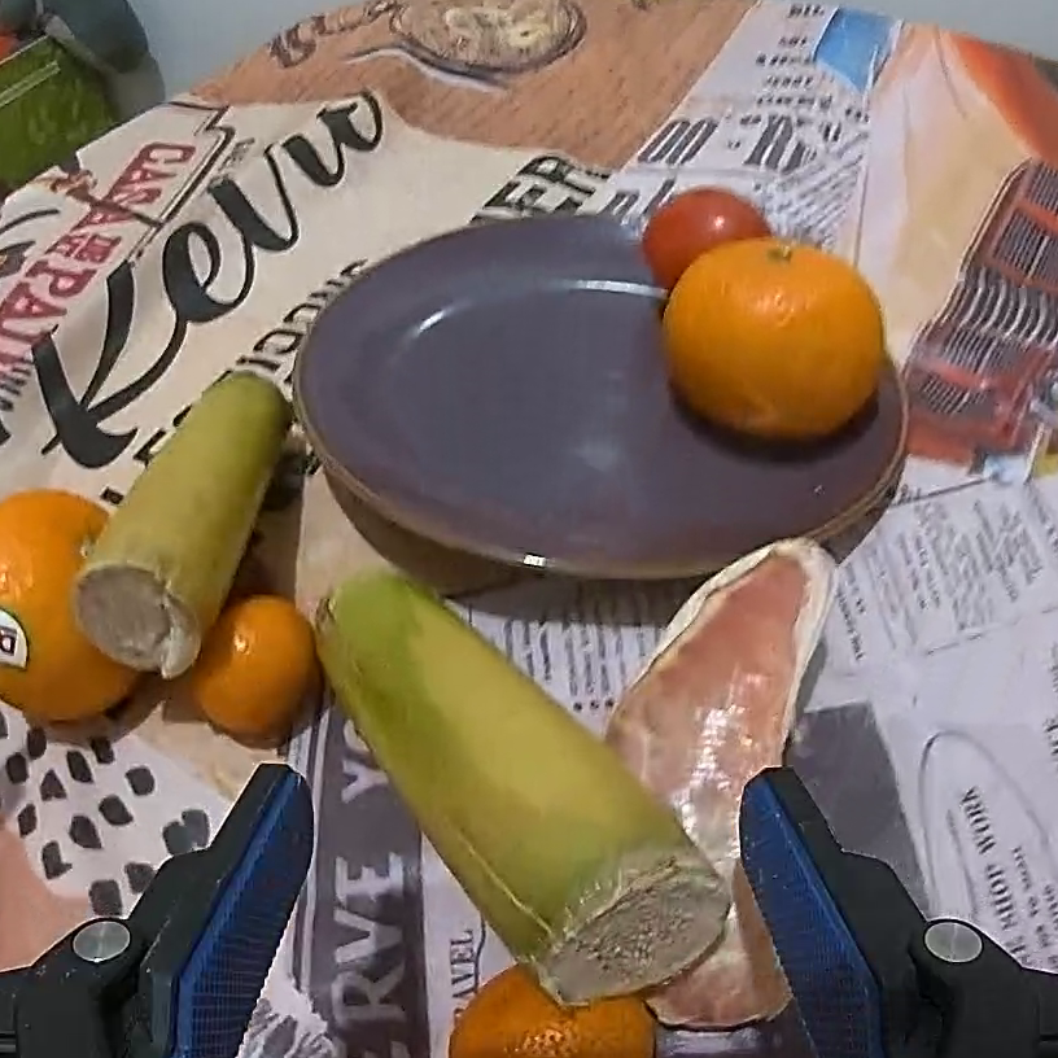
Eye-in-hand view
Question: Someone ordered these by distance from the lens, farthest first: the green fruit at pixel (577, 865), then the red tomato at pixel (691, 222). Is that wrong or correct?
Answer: wrong

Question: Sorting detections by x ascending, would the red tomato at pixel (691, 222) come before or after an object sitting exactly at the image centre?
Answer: after

